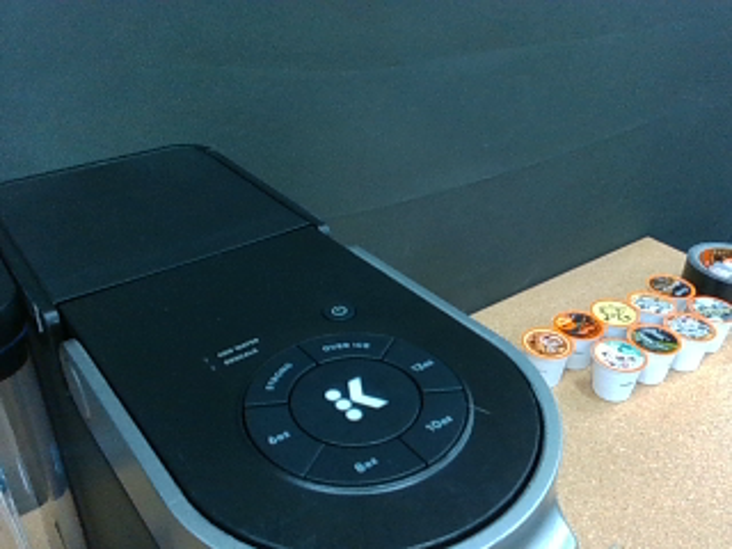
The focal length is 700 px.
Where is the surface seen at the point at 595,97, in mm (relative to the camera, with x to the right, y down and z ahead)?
(222, -179, 716)

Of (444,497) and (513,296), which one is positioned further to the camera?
(513,296)

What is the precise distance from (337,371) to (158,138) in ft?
1.06

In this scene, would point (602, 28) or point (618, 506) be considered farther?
point (602, 28)

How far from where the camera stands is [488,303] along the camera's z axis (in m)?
0.79

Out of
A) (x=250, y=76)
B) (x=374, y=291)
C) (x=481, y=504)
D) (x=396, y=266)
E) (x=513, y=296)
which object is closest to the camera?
(x=481, y=504)

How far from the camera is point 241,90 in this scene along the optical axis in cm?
49.4

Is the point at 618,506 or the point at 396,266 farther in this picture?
the point at 396,266

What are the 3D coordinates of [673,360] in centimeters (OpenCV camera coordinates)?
(29.2, 8.5, 69.5)

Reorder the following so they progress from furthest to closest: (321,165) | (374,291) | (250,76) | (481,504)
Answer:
(321,165) → (250,76) → (374,291) → (481,504)

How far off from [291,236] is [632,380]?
0.47 metres

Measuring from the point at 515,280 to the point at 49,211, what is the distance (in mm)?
576

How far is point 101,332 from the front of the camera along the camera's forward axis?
0.779 ft

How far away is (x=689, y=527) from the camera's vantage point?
0.55 metres

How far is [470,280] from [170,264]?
19.83 inches

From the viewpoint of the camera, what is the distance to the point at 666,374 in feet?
2.25

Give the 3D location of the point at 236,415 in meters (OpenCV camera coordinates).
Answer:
(-0.041, 0.041, 0.202)

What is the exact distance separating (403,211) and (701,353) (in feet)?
1.09

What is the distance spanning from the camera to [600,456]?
1.997 ft

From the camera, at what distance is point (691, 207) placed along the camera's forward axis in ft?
3.20

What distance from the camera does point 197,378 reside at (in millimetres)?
217

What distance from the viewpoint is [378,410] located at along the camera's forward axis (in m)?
0.20

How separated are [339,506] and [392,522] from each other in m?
0.01
